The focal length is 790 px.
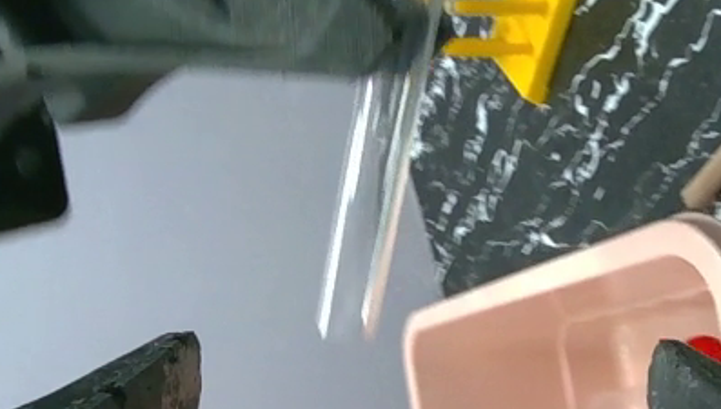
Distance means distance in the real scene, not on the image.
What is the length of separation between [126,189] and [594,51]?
0.462 meters

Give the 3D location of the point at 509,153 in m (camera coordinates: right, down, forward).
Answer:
(0.123, -0.041, 0.637)

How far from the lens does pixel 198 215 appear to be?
775 mm

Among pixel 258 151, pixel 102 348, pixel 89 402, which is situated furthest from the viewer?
pixel 258 151

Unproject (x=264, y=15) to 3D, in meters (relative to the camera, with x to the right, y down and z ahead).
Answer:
(-0.017, -0.035, 0.149)

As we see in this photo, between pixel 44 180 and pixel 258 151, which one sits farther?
pixel 258 151

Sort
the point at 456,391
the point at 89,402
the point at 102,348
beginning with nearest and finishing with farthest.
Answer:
the point at 89,402 < the point at 456,391 < the point at 102,348

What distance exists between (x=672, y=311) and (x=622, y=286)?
0.121 meters

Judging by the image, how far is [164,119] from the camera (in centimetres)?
81.8

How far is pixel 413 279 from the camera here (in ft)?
2.604

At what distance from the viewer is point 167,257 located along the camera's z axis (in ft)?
2.453

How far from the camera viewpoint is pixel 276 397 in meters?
0.705

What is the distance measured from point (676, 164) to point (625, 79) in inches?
2.81

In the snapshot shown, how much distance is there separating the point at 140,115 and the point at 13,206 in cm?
58.5

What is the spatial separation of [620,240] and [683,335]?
0.651 feet

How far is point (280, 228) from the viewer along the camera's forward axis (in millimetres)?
790

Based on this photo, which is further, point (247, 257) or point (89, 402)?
point (247, 257)

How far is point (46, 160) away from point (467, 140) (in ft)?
1.635

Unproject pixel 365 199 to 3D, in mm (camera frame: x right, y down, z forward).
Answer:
(1, -1, 156)

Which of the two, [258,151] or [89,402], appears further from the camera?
[258,151]

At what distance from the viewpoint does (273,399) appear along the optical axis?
704mm

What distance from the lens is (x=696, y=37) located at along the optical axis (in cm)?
42.6

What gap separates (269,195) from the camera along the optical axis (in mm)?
805
